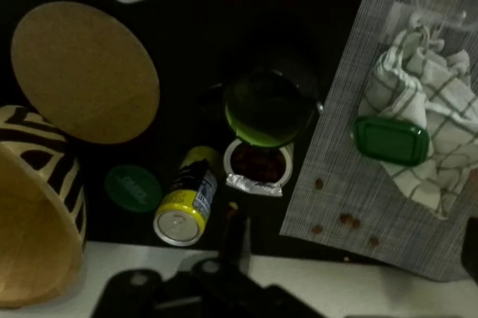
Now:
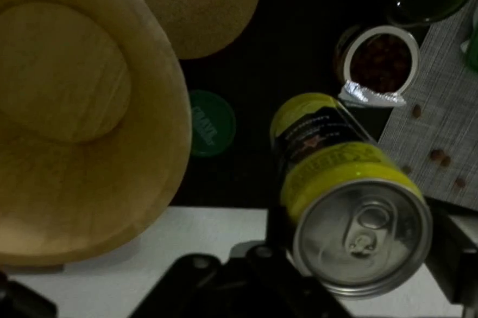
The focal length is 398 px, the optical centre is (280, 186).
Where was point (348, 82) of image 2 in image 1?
[230, 175]
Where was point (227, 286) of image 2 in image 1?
on the gripper
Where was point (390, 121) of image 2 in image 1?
[297, 190]
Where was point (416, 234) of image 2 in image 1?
moved
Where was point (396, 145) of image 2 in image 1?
[306, 209]
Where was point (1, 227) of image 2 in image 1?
out of view
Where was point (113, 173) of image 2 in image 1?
[57, 235]
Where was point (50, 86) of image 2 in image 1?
[13, 163]
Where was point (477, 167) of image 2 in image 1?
[389, 229]
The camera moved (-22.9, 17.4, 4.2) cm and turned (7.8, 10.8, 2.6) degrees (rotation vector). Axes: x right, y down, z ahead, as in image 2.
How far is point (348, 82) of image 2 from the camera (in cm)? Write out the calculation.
Match in image 1: (230, 175)
Lens distortion: small
Without the rotation = (230, 175) rotated by (-7.8, -10.8, -2.6) degrees = (151, 234)
Parallax in x = 151 - 348 = -197 px
Pixels from centre = 151 - 280 = -129 px
Depth = (focal length * move right - pixels from centre * move ahead) / parallax = (398 * (-22.9) - (-129) * 4.2) / (-197) = (-9114.2 - (-541.8)) / (-197) = -8572.4 / (-197) = 43.5 cm
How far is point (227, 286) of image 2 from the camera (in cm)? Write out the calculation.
Match in image 1: it moves with the camera, so can't triangulate
Depth by eye: about 11.4 cm
